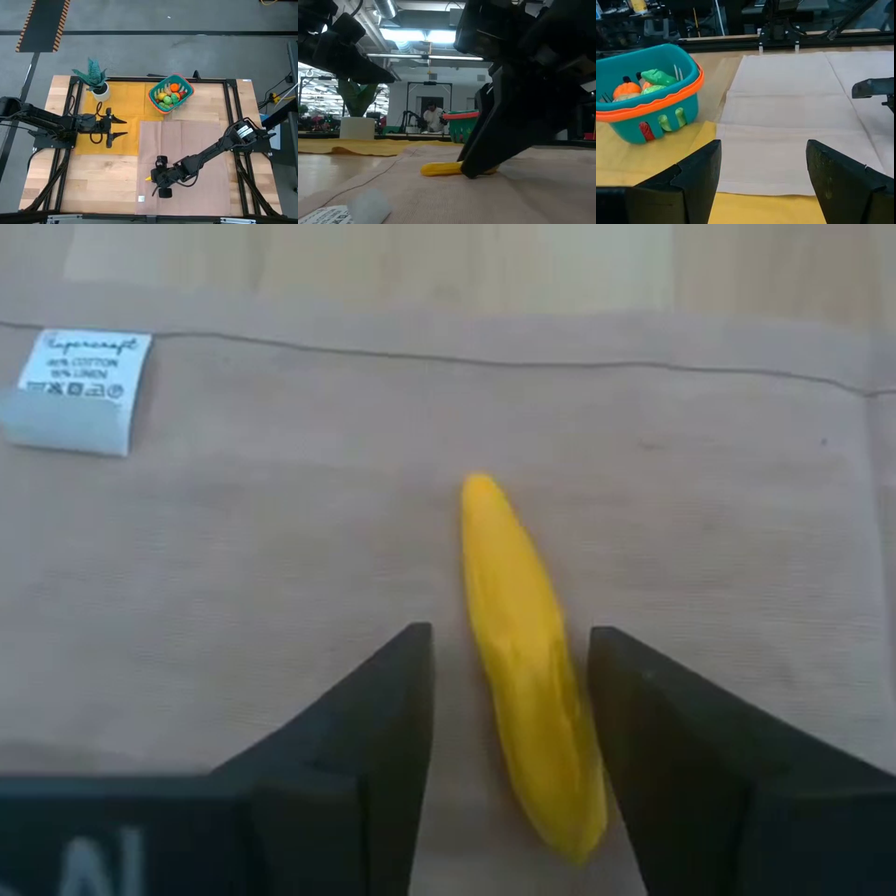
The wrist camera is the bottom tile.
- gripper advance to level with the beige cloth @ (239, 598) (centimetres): 0.8
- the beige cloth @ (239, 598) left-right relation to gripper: left
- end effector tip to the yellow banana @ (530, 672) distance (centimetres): 0.8
